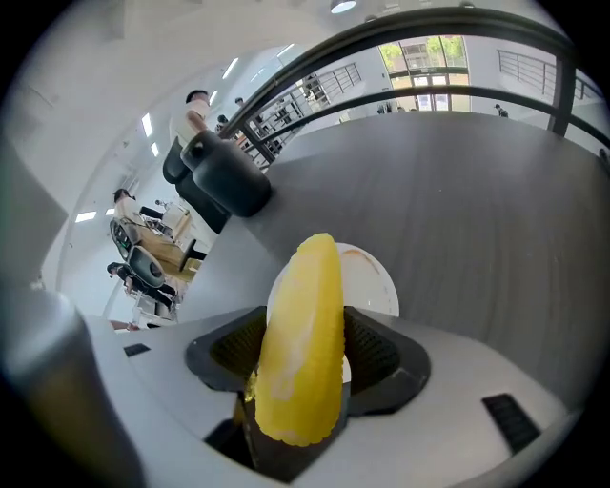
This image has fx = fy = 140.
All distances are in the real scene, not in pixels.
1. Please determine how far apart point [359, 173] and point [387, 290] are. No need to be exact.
approximately 20 centimeters
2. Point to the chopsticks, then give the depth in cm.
chopsticks not visible
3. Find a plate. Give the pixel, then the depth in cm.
[376, 281], 14 centimeters
